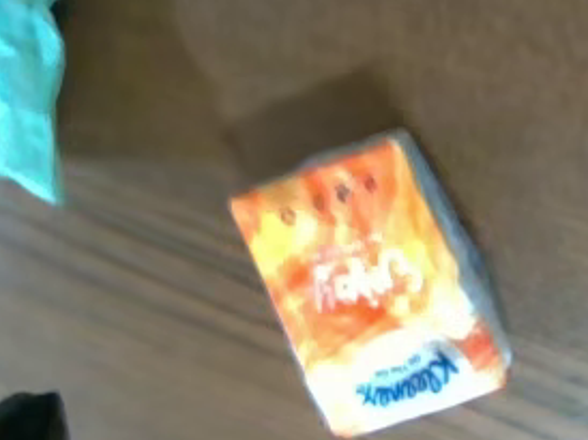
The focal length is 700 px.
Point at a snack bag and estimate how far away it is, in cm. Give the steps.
Location: (368, 262)
Edges: (320, 156), (431, 410)
Size in pixels = sqrt((431 - 320)^2 + (410 - 156)^2) = 277 px
True size ≈ 7.2 cm
Distance = focal length * true size / size in pixels = 700 * 7.2 / 277 = 18.2 cm
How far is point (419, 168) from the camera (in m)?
0.19
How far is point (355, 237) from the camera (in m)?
0.18
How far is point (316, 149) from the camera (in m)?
0.21
